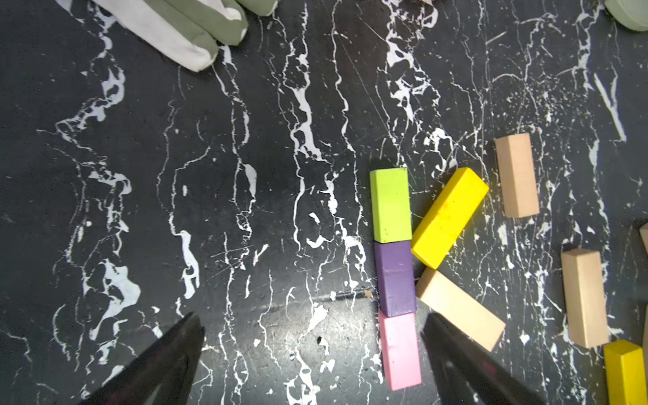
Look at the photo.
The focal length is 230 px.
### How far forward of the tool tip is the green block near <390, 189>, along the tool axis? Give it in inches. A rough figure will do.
approximately 5 inches

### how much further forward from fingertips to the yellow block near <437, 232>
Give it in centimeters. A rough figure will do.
approximately 11 centimeters

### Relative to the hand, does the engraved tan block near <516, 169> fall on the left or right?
right

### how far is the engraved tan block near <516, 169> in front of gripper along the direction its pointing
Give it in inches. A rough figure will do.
approximately 6 inches

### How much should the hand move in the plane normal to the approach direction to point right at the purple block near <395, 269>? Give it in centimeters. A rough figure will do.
right by 7 centimeters, down by 5 centimeters

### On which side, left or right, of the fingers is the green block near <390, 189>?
right

